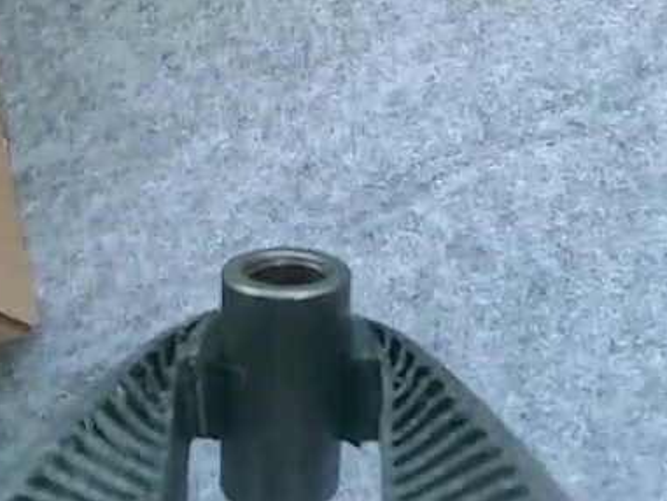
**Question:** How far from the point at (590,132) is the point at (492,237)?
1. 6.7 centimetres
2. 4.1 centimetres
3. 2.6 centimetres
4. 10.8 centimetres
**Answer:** 2

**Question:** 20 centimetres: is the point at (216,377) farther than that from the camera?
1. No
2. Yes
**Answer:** 1

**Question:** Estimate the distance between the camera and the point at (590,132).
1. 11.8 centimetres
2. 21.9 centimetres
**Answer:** 2

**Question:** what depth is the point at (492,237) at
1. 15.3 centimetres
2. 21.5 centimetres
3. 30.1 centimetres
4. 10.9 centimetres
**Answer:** 2

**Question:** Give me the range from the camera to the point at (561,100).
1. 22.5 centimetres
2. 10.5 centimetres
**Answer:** 1

